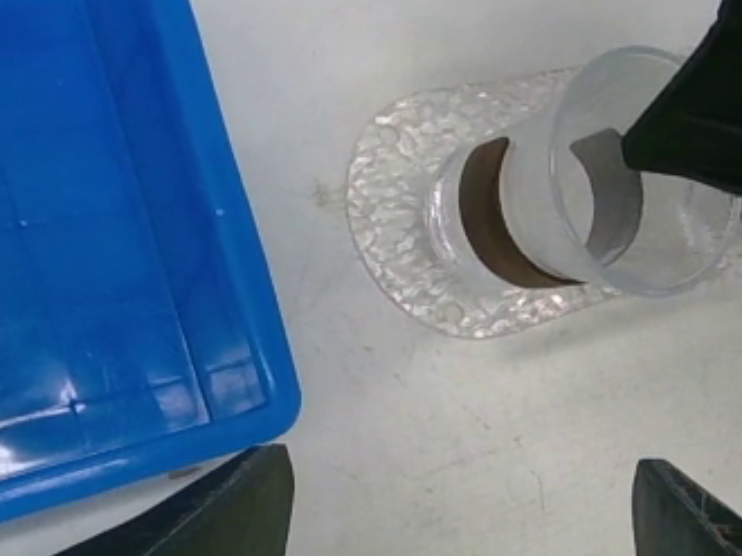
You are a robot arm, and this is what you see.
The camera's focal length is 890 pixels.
Distance from the claw tips to the blue bin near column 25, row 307 is estimated at 23.1 centimeters.
